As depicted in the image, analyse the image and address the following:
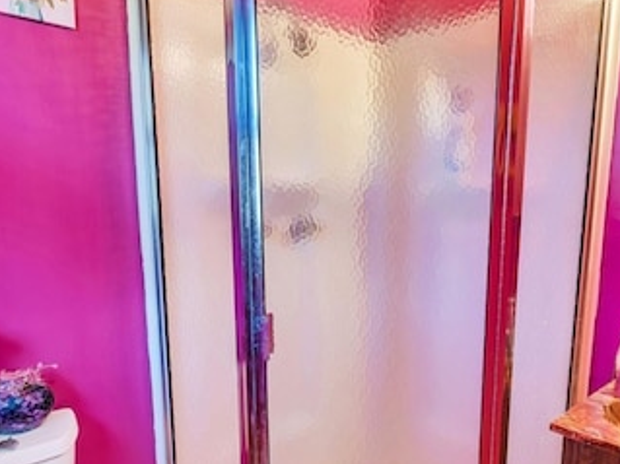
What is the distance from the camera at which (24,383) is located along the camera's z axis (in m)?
1.31

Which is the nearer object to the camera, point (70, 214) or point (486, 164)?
point (486, 164)

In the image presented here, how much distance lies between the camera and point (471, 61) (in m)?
1.28

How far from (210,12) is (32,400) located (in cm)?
104

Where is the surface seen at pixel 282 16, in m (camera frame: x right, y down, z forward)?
(-0.05, -0.51, 1.33)

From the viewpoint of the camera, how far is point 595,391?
1.53 m

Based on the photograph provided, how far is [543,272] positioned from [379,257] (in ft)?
1.49

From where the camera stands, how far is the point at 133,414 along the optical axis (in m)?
1.64

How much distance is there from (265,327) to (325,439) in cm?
42

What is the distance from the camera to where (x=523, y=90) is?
1180 millimetres

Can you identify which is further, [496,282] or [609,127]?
[609,127]

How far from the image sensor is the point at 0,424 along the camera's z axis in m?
1.26

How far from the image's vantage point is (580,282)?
154cm

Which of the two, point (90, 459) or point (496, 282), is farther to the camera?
point (90, 459)

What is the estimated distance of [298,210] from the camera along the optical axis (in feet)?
4.64

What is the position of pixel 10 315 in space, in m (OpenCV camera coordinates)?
(-0.75, 0.22, 1.40)

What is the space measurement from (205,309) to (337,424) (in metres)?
0.51

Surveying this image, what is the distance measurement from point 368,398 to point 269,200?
2.11ft

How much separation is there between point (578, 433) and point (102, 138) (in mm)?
1480

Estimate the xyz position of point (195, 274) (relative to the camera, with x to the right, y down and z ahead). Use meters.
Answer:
(-0.32, 0.13, 1.55)

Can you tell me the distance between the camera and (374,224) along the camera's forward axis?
144 cm
